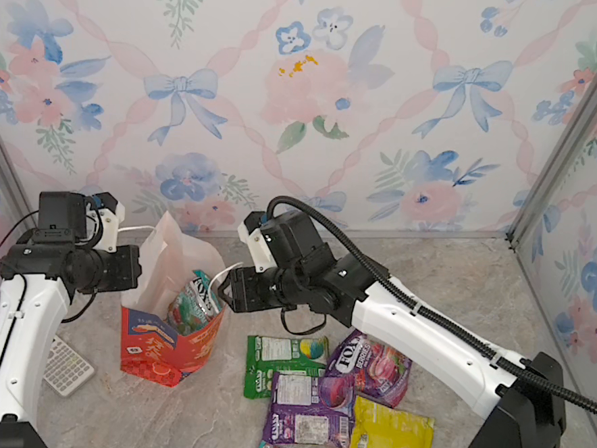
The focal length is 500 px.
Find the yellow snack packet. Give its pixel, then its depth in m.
(379, 430), 0.882 m
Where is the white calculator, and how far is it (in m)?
(67, 369), 0.980 m
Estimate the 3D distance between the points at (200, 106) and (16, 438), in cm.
77.0
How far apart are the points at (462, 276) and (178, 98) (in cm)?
73.8
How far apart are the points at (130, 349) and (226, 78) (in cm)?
54.5
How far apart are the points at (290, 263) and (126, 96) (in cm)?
56.5
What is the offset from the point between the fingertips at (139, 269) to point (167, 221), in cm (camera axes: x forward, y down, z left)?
5.2, -8.8, -3.9
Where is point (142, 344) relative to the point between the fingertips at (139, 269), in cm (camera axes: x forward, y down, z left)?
4.0, 12.9, 0.3
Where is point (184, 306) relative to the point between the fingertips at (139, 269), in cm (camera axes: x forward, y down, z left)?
11.6, 6.6, -6.0
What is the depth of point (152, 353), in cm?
92.9
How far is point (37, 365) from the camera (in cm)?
51.4
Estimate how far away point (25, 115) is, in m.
1.02
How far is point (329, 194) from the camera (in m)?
1.18
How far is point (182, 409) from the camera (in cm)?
94.7
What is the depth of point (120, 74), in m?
0.96
